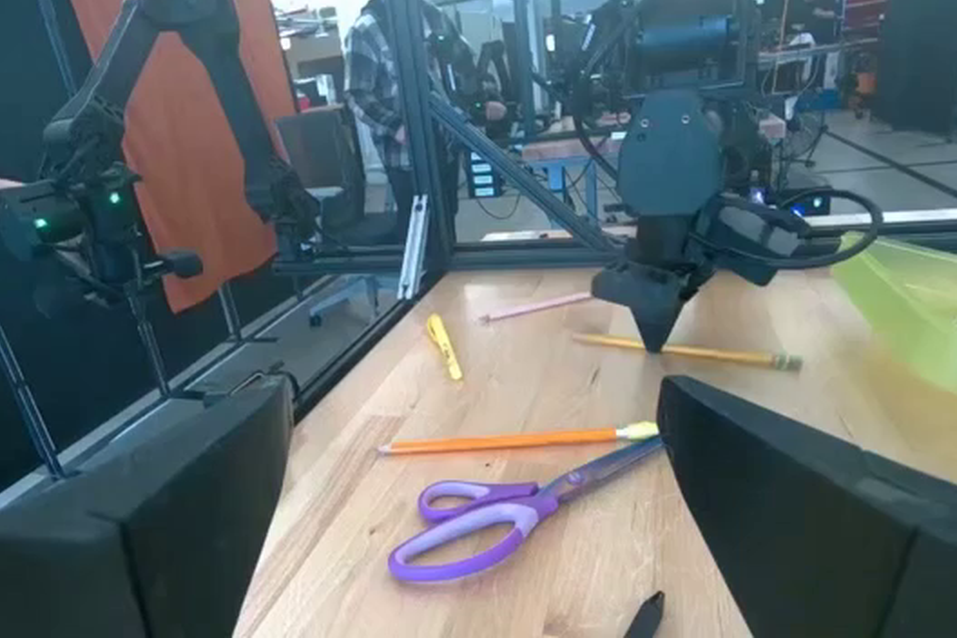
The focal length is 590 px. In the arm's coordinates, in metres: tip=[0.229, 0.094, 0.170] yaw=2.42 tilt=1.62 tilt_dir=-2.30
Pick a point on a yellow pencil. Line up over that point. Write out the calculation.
Yellow pencil: pixel (691, 354)
Spot straight below the gripper: below the picture
Gap right in the picture ≈ 0.192 m
Gap up in the picture ≈ 0.368 m
Picture right, in the arm's axes = (cos(yaw), sin(yaw)) = (cos(2.42), sin(2.42)) = (-0.751, 0.661)
Picture up, in the arm's axes = (-sin(yaw), cos(yaw)) = (-0.661, -0.751)
Move = gap right × picture right + gap up × picture up = 0.192 × (-0.751, 0.661) + 0.368 × (-0.661, -0.751) = (-0.387, -0.149) m
New position = tip + move = (0.229, 0.094) + (-0.387, -0.149) = (-0.158, -0.055) m
Length of the move = √((-0.387)² + (-0.149)²) = 0.415 m
Lined up already (within 0.02 m)? 0.415 ≥ 0.02, so no
